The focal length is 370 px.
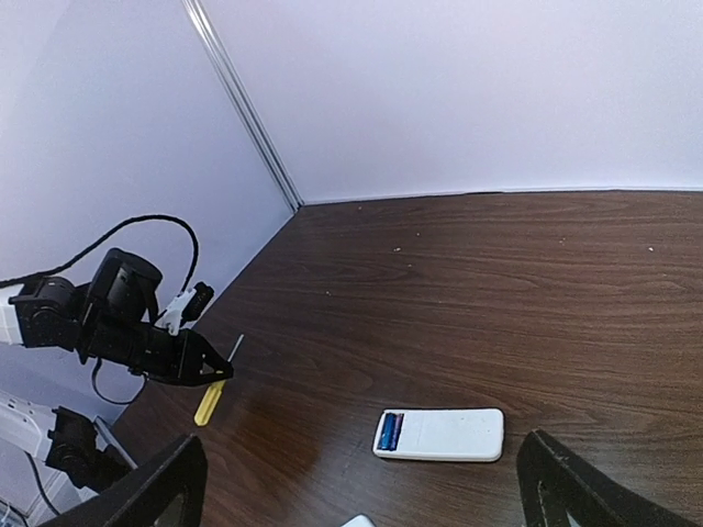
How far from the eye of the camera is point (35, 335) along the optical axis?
0.283m

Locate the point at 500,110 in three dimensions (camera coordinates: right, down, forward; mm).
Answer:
(253, -266, 588)

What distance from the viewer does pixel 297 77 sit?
0.742 meters

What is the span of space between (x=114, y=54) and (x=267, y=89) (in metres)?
0.366

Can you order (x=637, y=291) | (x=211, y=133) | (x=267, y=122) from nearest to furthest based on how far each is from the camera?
(x=637, y=291), (x=211, y=133), (x=267, y=122)

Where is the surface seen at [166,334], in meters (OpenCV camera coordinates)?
(-0.229, 0.088, 0.403)

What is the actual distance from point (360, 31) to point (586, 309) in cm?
60.0

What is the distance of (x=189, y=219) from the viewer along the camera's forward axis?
0.755m

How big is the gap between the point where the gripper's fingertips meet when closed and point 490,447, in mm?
274

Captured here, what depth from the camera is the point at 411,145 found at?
72.9cm

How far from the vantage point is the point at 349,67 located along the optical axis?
671 mm

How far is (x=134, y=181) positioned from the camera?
2.109 feet

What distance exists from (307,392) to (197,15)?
2.816 feet

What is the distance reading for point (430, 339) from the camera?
1.519 ft

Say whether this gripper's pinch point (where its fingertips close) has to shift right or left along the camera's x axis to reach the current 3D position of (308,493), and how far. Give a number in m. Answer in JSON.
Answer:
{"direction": "left", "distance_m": 0.055}

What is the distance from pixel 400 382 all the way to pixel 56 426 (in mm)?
455

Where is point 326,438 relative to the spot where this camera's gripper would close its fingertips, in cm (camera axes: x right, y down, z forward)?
(-3.7, 15.2, 30.8)

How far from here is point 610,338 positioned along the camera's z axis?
1.149 feet

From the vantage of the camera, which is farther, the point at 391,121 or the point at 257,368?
the point at 391,121

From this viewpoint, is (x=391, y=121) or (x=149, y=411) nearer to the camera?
(x=149, y=411)

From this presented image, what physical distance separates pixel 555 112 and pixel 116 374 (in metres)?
0.944

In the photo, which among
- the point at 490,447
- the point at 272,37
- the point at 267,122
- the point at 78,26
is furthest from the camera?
the point at 267,122

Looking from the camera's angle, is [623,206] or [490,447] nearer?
[490,447]

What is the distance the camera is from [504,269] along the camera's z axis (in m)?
0.506

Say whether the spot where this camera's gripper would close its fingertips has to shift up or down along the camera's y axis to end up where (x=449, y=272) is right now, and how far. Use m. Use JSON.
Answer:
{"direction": "up", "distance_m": 0.037}

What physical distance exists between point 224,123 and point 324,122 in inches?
9.77

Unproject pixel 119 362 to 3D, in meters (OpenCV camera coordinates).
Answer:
(-0.273, 0.116, 0.357)
